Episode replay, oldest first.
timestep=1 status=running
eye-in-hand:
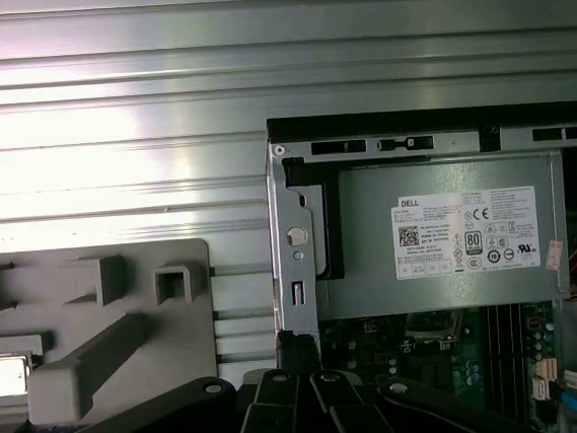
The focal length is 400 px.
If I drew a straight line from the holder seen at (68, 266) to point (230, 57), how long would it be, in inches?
8.9 inches

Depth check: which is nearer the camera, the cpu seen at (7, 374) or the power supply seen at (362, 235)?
The power supply

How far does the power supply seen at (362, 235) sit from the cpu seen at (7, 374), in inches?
12.9 inches

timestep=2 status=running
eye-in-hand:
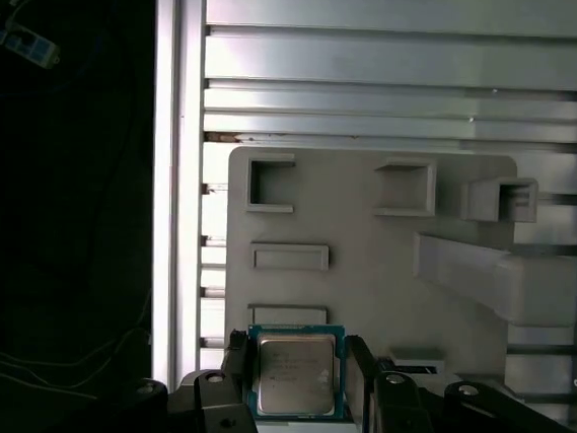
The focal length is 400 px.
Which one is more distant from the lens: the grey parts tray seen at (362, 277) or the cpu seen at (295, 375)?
The grey parts tray

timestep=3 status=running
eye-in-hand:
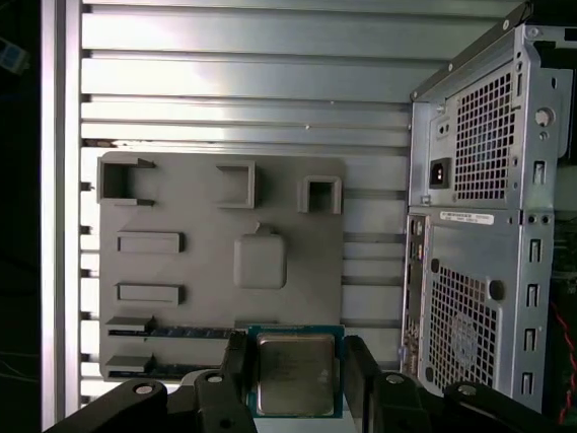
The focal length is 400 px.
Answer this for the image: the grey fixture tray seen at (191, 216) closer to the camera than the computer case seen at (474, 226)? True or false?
False

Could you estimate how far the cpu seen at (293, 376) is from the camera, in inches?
6.0 inches

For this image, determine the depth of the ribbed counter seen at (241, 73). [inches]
14.2 inches

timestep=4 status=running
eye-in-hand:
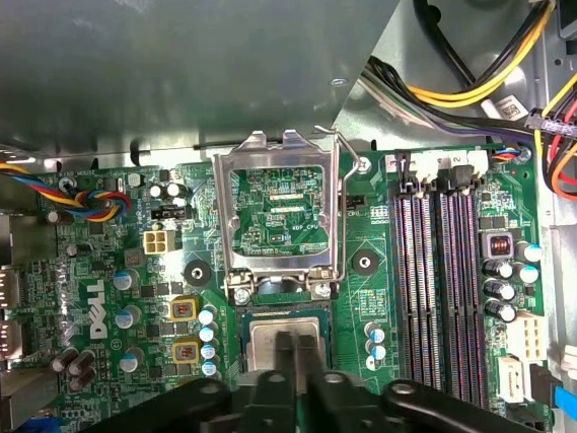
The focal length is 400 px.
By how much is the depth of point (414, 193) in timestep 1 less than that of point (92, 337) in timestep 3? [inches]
6.2 inches

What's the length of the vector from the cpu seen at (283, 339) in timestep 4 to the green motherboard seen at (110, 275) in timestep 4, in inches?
3.3 inches

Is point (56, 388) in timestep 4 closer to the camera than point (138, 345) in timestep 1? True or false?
True

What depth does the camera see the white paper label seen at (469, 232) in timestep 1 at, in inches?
8.3 inches

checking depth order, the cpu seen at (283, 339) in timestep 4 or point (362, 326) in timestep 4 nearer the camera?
The cpu seen at (283, 339) in timestep 4

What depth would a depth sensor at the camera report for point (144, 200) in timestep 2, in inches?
44.6 inches

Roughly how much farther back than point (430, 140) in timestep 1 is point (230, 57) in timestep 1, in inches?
6.3 inches

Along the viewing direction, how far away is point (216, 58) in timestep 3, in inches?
14.2 inches

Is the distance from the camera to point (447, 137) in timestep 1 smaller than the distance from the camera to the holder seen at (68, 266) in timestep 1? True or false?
True

